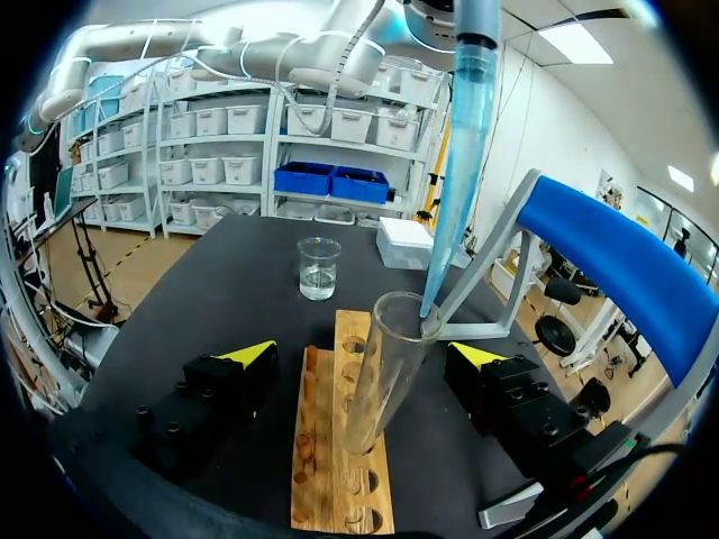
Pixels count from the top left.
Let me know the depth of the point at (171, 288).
30.9cm

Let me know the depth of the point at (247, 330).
28.7cm

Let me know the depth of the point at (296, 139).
146.6cm

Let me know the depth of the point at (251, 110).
134.2cm

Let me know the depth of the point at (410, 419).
21.9cm

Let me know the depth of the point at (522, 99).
174.0cm

